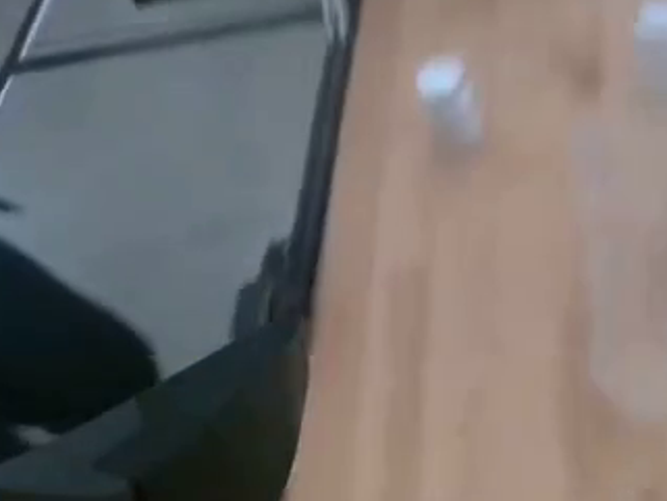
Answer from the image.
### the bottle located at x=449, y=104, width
4.0 cm

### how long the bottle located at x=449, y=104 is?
7.7 cm

